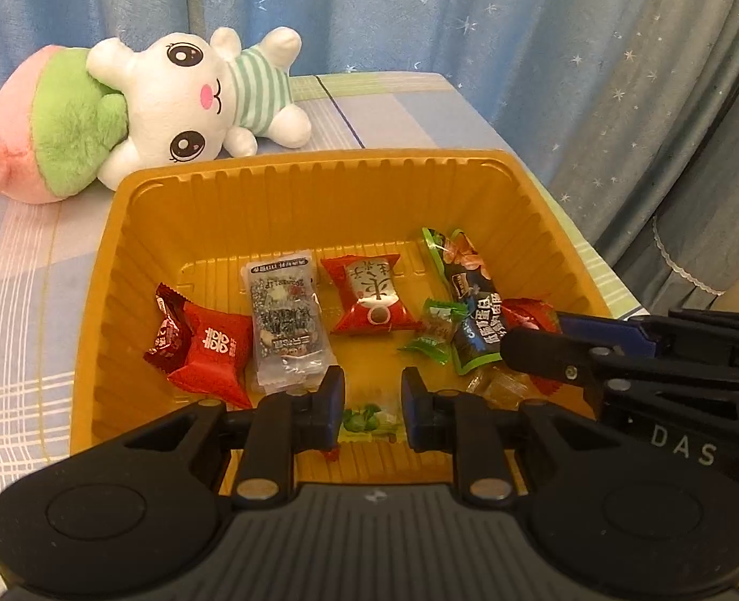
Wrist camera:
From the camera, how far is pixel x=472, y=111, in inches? About 17.0 inches.
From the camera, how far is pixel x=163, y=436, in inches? About 3.2 inches.
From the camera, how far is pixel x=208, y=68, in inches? About 10.0 inches.
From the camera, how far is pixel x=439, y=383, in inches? About 9.2 inches.
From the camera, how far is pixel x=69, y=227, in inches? About 10.4 inches.
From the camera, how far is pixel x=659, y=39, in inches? About 24.1 inches.
